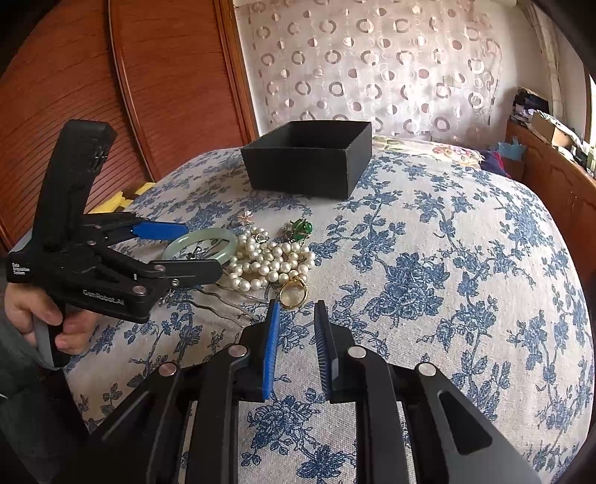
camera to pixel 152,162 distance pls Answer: roughly 801 mm
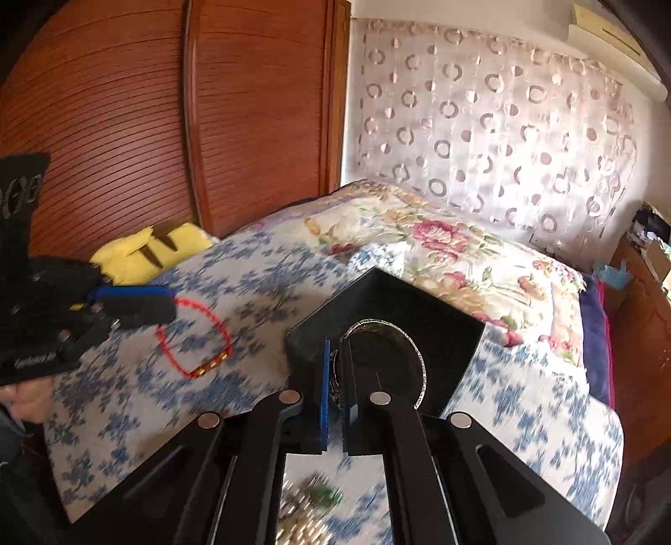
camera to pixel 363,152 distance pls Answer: roughly 2062 mm
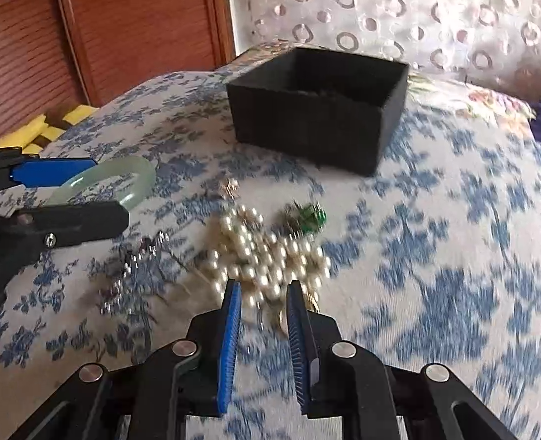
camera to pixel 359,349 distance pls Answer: roughly 79 mm
